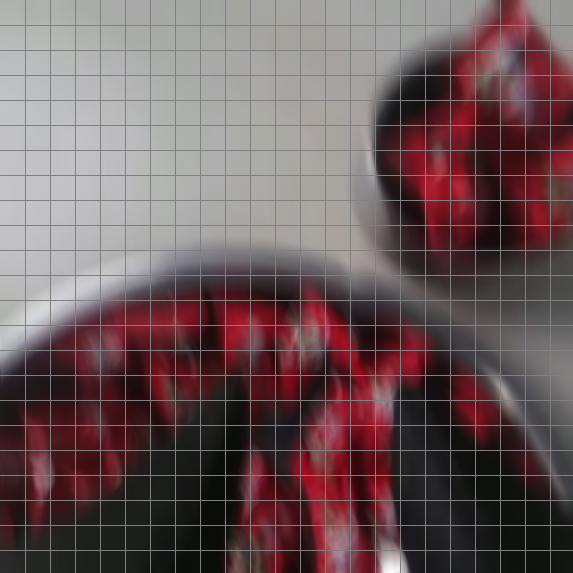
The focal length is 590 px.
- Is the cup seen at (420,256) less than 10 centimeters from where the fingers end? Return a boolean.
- true
